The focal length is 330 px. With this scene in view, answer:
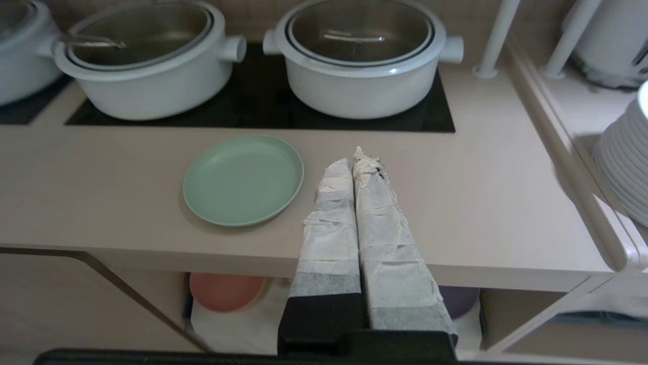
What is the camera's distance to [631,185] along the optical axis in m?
0.439

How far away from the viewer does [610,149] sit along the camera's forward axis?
18.58 inches

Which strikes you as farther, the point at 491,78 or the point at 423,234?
the point at 491,78

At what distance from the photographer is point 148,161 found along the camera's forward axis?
56.2 centimetres

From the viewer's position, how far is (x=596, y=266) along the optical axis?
41.8 cm

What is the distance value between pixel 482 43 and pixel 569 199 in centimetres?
45.1

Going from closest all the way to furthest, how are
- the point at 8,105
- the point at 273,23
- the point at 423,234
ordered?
the point at 423,234
the point at 8,105
the point at 273,23

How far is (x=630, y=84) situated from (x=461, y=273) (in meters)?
0.567

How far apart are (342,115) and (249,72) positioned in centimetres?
25.8

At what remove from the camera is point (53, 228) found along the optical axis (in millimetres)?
485

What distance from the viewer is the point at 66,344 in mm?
964

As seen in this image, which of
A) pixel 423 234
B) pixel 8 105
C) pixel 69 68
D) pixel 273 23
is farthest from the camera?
pixel 273 23

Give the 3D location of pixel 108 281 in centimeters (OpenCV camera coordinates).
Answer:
(-38.1, 16.9, 55.5)

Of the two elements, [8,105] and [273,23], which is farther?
[273,23]

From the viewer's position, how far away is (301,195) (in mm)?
506

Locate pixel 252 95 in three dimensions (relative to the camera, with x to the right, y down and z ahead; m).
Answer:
(-0.153, -0.182, 0.665)

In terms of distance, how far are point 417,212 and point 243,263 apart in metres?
0.264

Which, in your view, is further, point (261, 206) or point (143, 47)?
point (143, 47)

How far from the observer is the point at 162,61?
564mm

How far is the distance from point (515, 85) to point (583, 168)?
244 millimetres

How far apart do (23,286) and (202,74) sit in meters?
0.515

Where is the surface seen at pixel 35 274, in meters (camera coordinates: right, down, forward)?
(-0.492, 0.151, 0.537)

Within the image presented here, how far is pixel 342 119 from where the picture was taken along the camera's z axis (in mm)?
612
